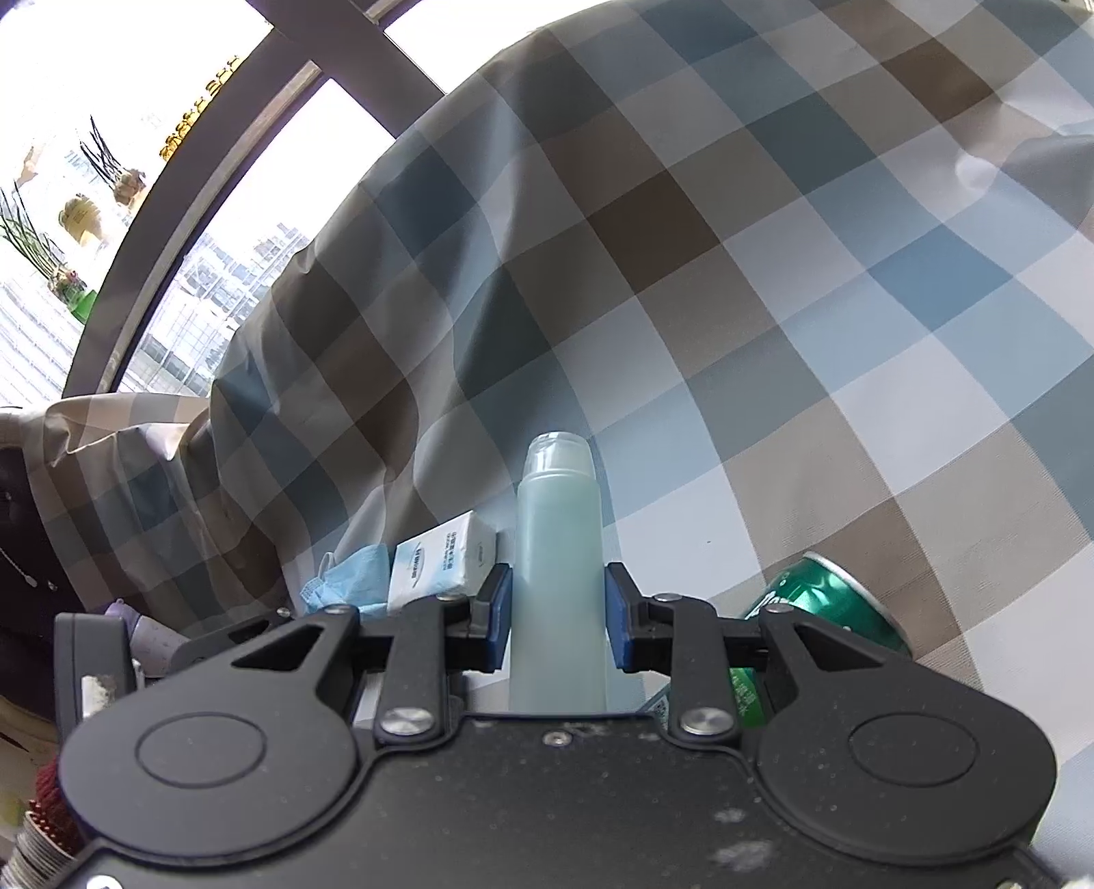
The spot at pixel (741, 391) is 0 mm above the table.
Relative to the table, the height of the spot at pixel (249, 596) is 48 mm.
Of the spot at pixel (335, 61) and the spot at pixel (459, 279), the spot at pixel (335, 61) is higher.
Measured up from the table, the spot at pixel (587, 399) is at 15 mm.
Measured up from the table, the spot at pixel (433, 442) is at 50 mm.
